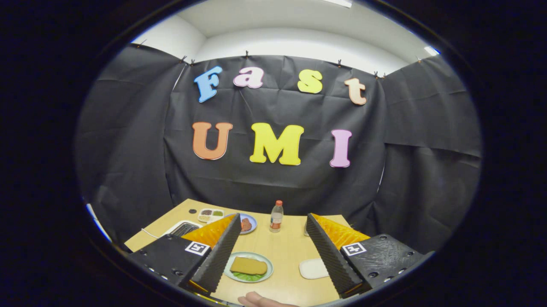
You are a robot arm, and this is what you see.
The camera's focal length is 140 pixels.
Q: the surface at <388, 128> or the surface at <185, 221> nearer to camera
A: the surface at <185, 221>
Q: what's the real distance the surface at <239, 121> to the surface at <185, 221>
Measure in centimeters.
A: 79.9cm
Q: Estimate depth: the surface at <195, 73>. Measure in centimeters.
A: 81.9cm
